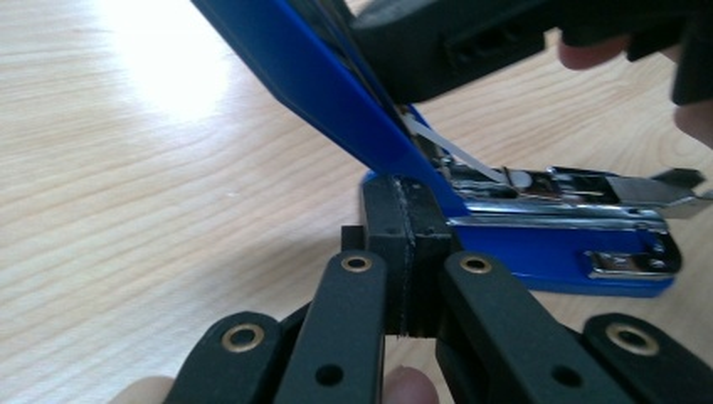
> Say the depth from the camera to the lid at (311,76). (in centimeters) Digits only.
7.9
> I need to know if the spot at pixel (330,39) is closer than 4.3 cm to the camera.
no
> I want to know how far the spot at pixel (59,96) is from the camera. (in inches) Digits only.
6.2
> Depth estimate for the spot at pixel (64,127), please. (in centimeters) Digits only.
14.8
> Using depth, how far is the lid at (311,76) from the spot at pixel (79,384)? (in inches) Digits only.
4.1
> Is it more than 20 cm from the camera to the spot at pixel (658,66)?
yes
